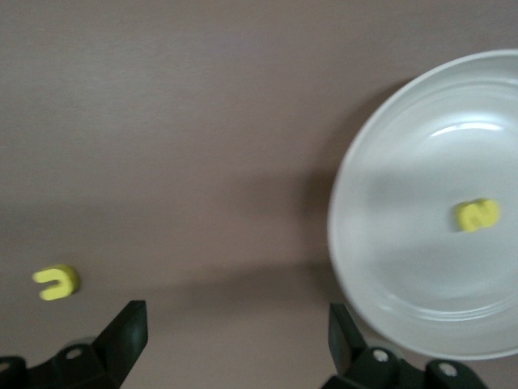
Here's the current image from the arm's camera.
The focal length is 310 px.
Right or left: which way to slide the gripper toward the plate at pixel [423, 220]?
right

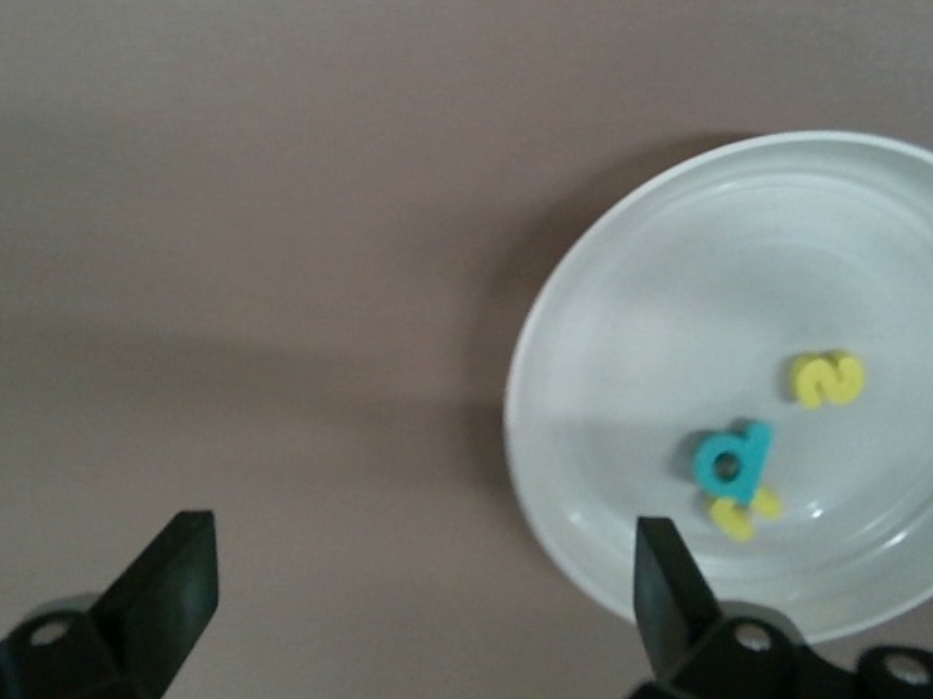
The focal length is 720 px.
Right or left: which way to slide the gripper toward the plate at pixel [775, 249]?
right

